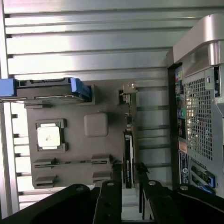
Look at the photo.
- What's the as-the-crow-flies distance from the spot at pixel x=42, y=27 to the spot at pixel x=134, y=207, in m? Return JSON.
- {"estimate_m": 0.412}
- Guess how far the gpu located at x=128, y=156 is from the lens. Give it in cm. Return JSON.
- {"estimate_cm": 29.5}
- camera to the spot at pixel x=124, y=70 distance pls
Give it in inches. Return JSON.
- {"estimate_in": 14.7}
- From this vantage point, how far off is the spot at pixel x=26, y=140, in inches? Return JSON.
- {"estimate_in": 14.8}
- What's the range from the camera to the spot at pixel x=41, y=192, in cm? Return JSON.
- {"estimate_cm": 38.1}
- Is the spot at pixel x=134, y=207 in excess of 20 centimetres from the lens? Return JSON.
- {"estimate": true}
